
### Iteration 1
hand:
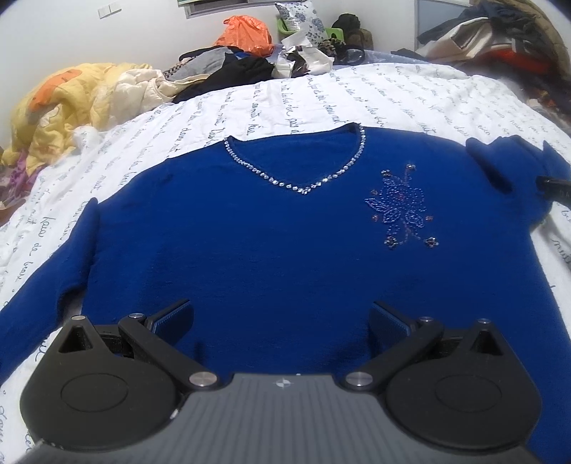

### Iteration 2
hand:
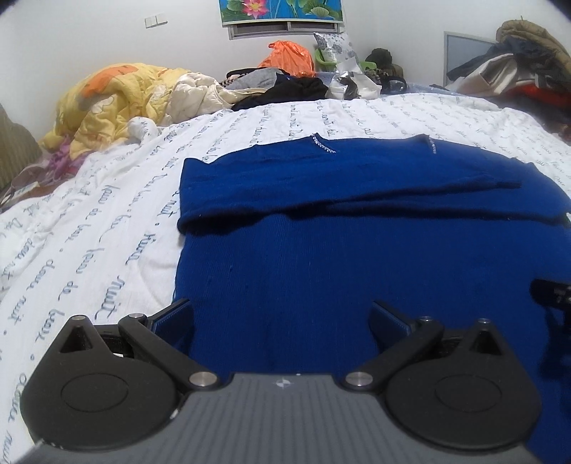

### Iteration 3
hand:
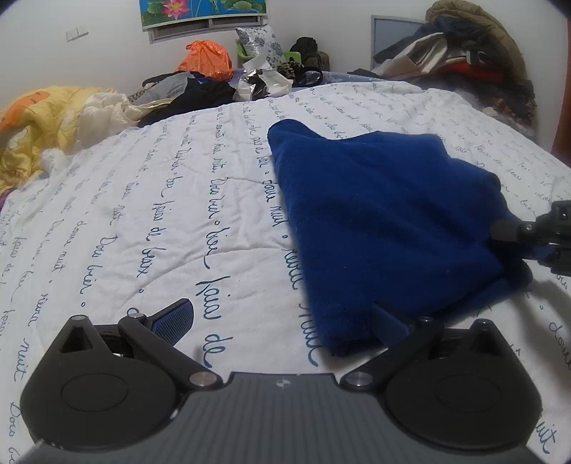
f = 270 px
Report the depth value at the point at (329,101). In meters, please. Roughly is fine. 0.58 metres.
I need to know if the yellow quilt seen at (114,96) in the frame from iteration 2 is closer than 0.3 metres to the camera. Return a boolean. False
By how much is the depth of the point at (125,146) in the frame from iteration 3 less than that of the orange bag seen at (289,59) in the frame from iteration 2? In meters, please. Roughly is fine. 0.78 metres.
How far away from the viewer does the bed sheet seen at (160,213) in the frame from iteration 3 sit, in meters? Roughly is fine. 0.27 metres.
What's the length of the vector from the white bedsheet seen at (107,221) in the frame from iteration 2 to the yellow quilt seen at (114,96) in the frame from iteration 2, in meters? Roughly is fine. 0.61 metres.
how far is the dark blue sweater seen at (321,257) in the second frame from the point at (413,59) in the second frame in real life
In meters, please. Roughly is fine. 2.86 metres.
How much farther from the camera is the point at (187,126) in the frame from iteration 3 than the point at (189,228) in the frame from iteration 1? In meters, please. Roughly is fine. 0.28 metres.
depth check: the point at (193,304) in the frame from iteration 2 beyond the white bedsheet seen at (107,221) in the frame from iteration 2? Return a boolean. False
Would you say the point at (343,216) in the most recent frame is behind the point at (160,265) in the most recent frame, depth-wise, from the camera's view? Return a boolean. False
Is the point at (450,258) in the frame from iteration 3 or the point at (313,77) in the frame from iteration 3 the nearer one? The point at (450,258) in the frame from iteration 3.
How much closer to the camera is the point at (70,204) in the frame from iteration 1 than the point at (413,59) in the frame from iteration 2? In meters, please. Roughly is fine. 1.66 metres.
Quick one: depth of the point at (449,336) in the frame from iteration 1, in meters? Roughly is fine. 0.08 metres.
